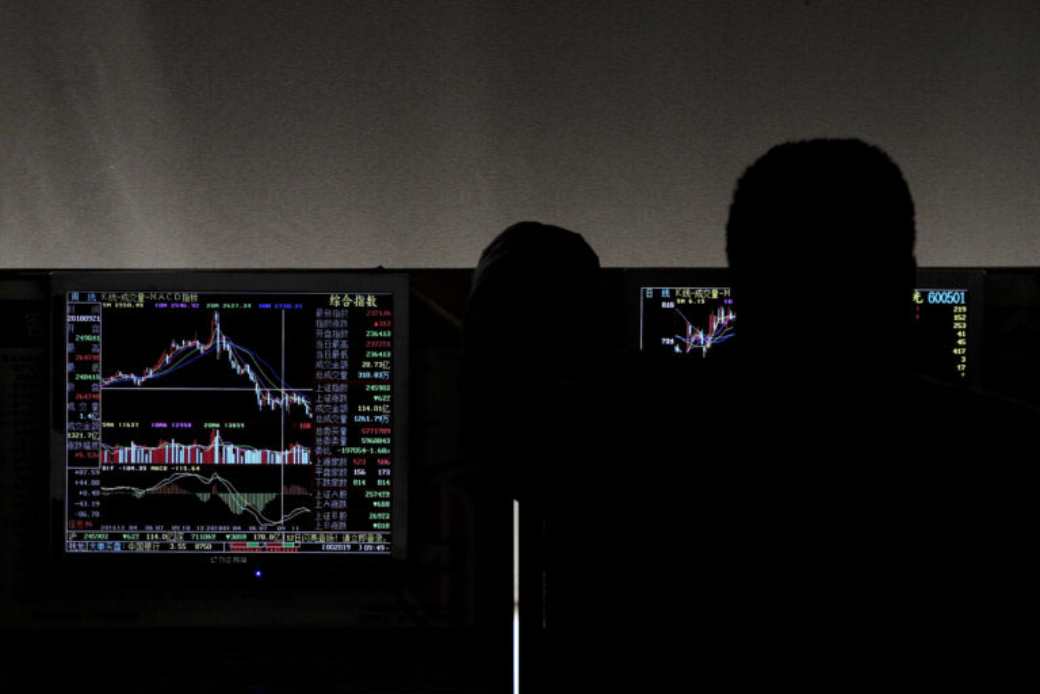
Estimate depth: the computer monitor seen at column 230, row 412.
Answer: Depth: 5 feet.
Does the computer monitor seen at column 230, row 412 measure less than 1.9 feet from side to side? (yes/no)
Answer: yes
What's the range from the camera to the monitor screen seen at column 714, row 317?
Answer: Roughly 5 feet.
